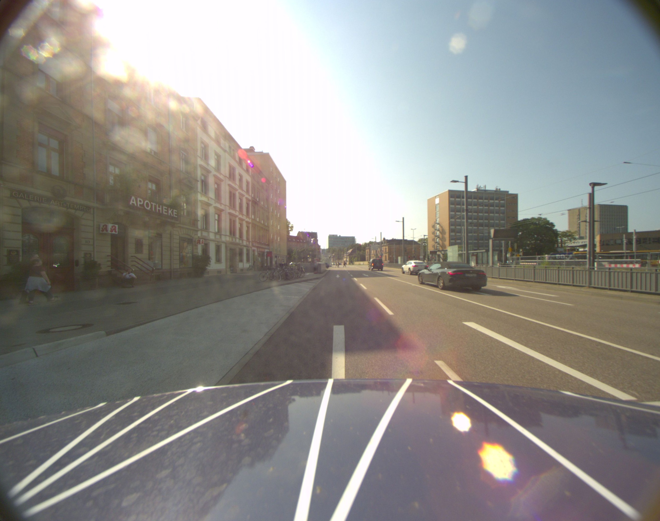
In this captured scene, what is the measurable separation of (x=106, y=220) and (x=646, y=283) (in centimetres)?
2459

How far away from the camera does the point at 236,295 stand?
10.4 meters

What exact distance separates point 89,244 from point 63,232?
1.06m

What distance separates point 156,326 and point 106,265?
11426 millimetres

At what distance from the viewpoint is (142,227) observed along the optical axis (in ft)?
51.5

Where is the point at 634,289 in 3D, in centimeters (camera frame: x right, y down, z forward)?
(1129, 98, 864)

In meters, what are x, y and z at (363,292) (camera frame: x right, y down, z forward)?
(1.64, 1.50, 11.92)

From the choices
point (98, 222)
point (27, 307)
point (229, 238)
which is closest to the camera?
point (27, 307)

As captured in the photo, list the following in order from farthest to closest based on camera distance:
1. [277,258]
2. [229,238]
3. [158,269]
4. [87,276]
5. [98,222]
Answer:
[277,258], [229,238], [158,269], [98,222], [87,276]

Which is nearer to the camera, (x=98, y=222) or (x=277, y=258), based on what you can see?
(x=98, y=222)

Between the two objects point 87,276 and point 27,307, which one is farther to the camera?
point 87,276

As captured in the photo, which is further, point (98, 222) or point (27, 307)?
point (98, 222)

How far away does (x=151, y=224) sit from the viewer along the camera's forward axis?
51.7 feet

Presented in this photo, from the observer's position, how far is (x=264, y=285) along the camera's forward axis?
48.0 feet

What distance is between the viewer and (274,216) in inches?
1908

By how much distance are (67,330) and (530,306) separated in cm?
1297

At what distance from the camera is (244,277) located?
23.2 m

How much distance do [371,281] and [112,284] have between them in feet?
55.0

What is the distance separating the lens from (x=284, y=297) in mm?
10544

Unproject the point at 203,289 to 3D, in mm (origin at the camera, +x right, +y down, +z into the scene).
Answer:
(-7287, 1516, 13165)

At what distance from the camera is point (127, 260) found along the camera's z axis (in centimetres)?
1462

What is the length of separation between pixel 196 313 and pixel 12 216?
9504 millimetres

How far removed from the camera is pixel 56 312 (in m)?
7.55
